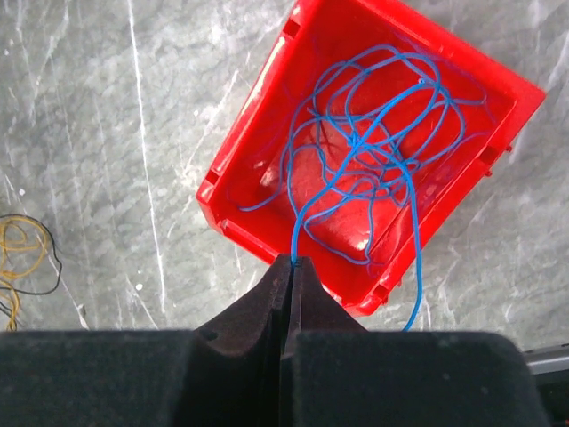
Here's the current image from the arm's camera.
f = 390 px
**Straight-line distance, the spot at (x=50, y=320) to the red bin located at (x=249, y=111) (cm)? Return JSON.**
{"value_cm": 35.0}

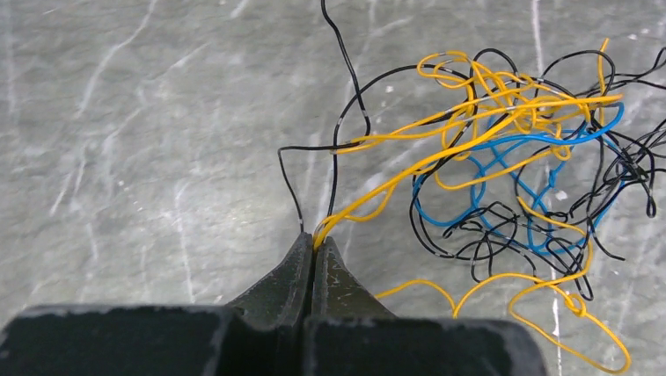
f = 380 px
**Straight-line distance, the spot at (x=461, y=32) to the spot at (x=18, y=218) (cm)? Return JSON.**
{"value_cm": 27.8}

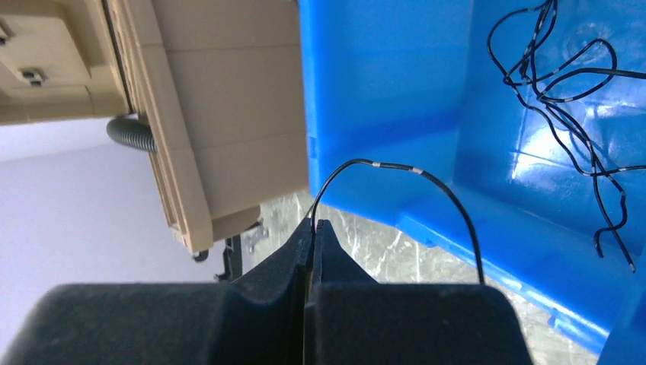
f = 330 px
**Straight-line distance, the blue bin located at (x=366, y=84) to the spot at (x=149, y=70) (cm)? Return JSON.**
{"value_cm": 18.5}

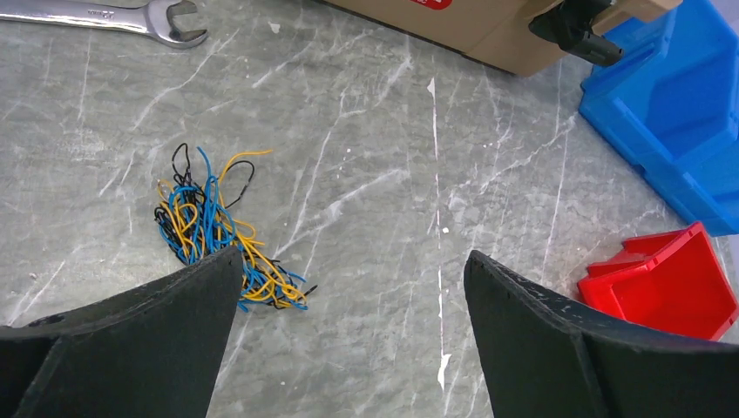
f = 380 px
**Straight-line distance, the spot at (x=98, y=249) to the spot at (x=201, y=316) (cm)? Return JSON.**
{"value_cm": 20.2}

